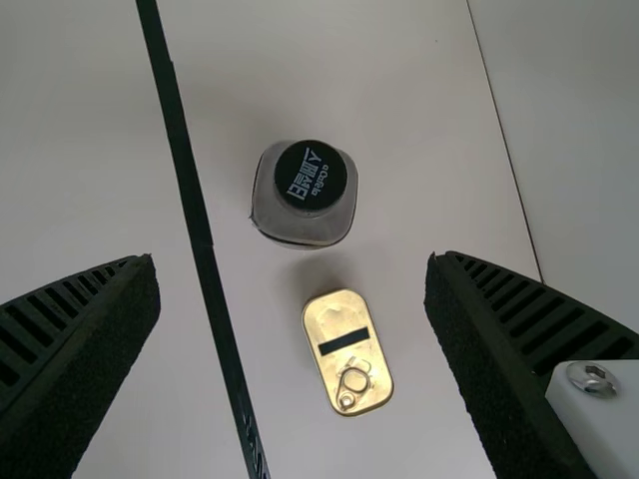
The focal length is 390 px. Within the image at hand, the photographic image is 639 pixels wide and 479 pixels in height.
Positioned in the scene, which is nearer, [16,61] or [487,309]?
[487,309]

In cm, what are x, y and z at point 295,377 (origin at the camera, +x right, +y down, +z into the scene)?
(-2.3, 12.6, 35.7)

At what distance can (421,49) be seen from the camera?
1.276 feet

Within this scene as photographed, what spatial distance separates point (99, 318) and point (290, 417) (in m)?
0.307

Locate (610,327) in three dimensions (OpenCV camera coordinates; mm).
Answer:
(56, 17, 75)

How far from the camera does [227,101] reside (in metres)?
0.368

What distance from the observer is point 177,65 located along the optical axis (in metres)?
0.366

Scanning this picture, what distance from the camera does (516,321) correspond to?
0.080 meters

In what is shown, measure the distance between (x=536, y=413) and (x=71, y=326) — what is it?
0.088 metres

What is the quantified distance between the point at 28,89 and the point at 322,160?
12.52 inches

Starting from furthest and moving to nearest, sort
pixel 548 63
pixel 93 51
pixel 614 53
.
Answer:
1. pixel 93 51
2. pixel 548 63
3. pixel 614 53

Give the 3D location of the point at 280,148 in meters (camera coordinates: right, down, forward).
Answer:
(-0.025, -0.056, 0.240)

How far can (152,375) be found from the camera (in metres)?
0.346

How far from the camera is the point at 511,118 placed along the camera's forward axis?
0.377 metres

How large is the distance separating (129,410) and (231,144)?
0.255m

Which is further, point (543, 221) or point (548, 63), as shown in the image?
point (543, 221)

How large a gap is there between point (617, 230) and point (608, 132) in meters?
0.073

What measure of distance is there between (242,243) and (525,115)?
11.25 inches

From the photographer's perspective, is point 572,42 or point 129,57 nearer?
point 572,42

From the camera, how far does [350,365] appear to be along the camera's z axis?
0.318 metres

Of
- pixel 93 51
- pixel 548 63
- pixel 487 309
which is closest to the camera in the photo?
pixel 487 309

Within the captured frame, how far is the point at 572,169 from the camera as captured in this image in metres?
0.320

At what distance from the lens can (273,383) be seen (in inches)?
13.97
